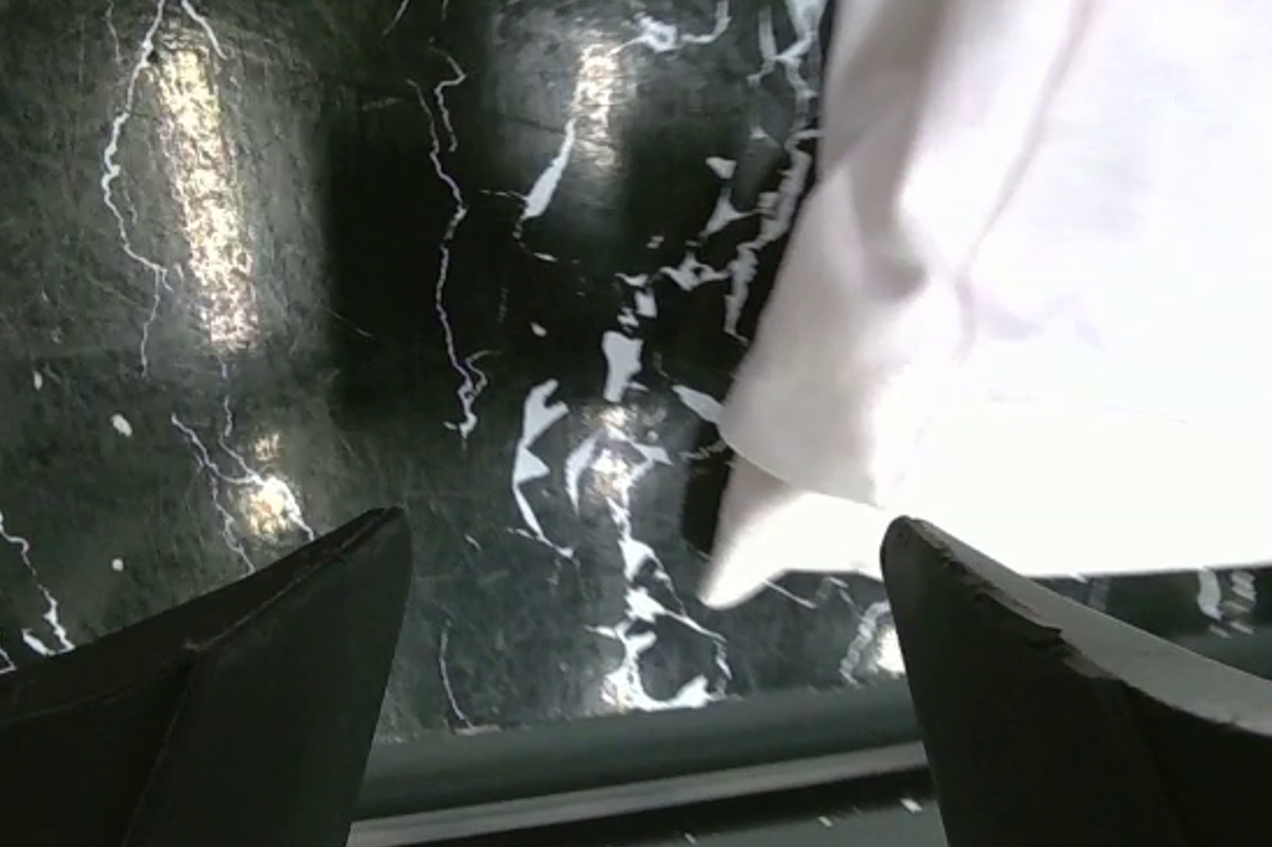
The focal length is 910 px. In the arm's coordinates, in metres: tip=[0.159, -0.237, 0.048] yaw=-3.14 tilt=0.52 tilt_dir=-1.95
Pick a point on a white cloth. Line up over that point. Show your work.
White cloth: pixel (1080, 326)
Where the gripper would land: (606, 447)
Offset right in the picture ≈ 0.094 m
Offset up in the picture ≈ 0.026 m
Picture right, in the arm's axes = (cos(yaw), sin(yaw)) = (cos(-3.14), sin(-3.14)) = (-1.000, -0.002)
Picture up, in the arm's axes = (-sin(yaw), cos(yaw)) = (0.002, -1.000)
Move = offset right × picture right + offset up × picture up = 0.094 × (-1.000, -0.002) + 0.026 × (0.002, -1.000) = (-0.094, -0.026) m
Target = tip + move = (0.159, -0.237) + (-0.094, -0.026) = (0.065, -0.263) m
Length of the move = √((-0.094)² + (-0.026)²) = 0.098 m
Lined up already (within 0.02 m)? 0.098 ≥ 0.02, so no
